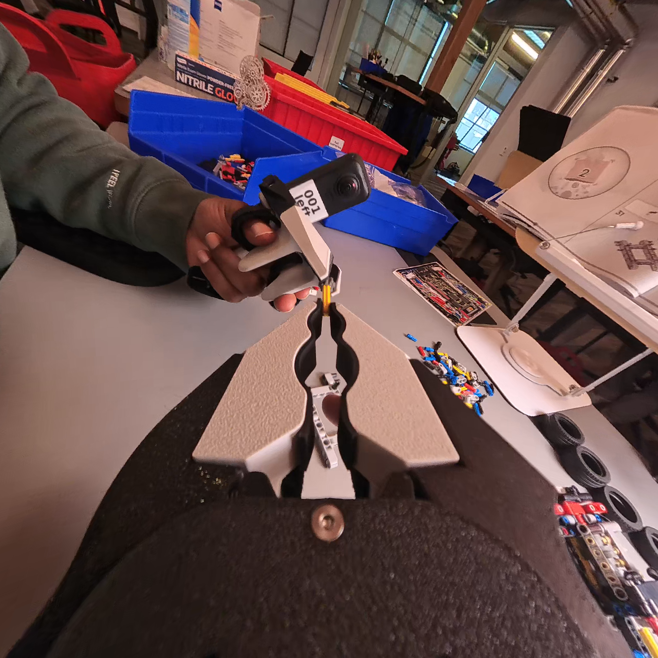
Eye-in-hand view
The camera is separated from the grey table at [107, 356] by 22.5 cm.
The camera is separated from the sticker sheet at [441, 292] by 55.9 cm.
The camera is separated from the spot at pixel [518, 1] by 397.1 cm.
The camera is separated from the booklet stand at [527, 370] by 44.3 cm.
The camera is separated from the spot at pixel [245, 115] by 60.9 cm.
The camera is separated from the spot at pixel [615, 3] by 299.9 cm.
